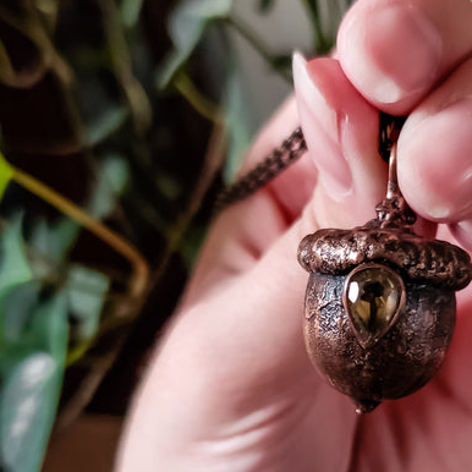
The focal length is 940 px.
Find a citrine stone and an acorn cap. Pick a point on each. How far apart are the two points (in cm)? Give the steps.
Citrine stone: pixel (373, 301), depth ≈ 11.9 cm
Acorn cap: pixel (385, 252), depth ≈ 11.9 cm
Offset in the image plane ≈ 0.6 cm
Depth offset = 11.9 - 11.9 = 0.0 cm
Straight-line distance = sqrt(offset in the image plane^2 + depth offset^2) = sqrt(0.6^2 + 0.0^2) = 0.6 cm
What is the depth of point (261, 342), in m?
0.16
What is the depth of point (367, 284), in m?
0.12
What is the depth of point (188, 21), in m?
0.17
